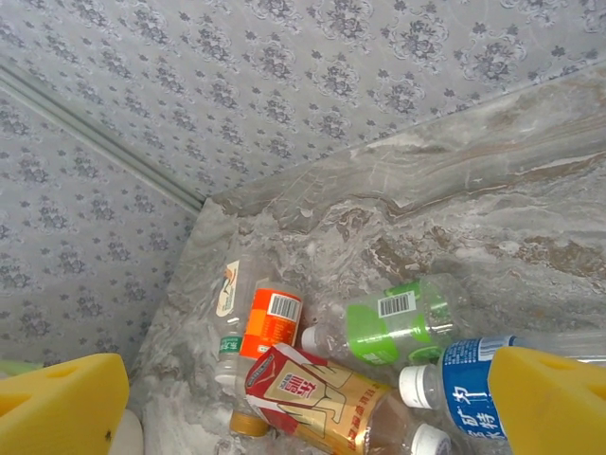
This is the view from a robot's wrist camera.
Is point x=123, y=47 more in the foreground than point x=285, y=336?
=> nope
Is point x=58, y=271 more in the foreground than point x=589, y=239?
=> nope
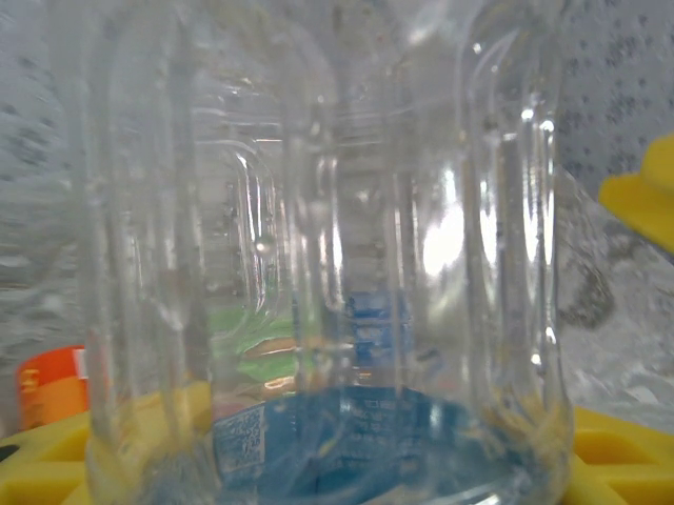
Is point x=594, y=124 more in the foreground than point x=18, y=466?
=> nope
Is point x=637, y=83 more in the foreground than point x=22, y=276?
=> nope
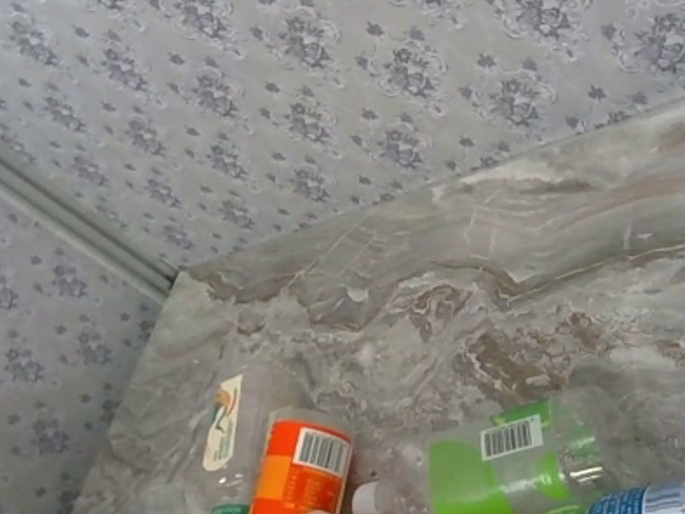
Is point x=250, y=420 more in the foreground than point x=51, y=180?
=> yep
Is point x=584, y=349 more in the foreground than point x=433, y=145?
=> yep
